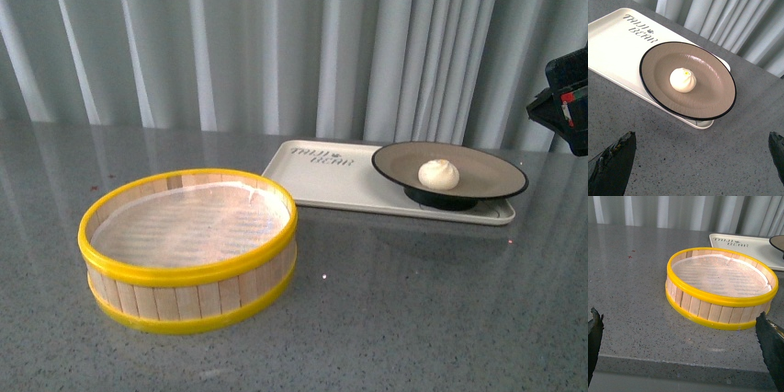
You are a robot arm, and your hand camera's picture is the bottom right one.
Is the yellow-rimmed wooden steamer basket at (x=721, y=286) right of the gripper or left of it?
Relative to the end effector, the yellow-rimmed wooden steamer basket at (x=721, y=286) falls on the right.
